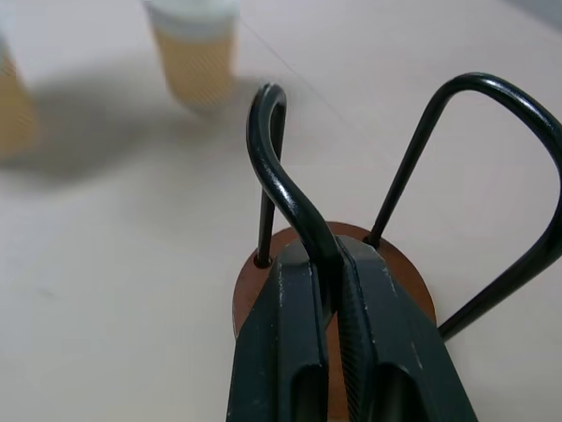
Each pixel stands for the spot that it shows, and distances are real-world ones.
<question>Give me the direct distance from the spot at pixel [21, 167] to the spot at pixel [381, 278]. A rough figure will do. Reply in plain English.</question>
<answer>A string stretched from the spot at pixel [21, 167] to the spot at pixel [381, 278] would measure 29cm.</answer>
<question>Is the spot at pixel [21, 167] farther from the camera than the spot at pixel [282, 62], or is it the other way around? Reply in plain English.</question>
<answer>Of the spot at pixel [21, 167] and the spot at pixel [282, 62], the one with the larger depth is the spot at pixel [282, 62].</answer>
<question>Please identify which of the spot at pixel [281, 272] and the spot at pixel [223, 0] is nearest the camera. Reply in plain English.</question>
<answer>Between the spot at pixel [281, 272] and the spot at pixel [223, 0], the lens is nearest to the spot at pixel [281, 272].</answer>
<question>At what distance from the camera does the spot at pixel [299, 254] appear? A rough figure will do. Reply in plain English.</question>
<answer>Looking through the camera, the spot at pixel [299, 254] is about 8cm away.</answer>
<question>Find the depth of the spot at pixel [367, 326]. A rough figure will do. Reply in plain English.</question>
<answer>The spot at pixel [367, 326] lies at roughly 6cm from the camera.</answer>
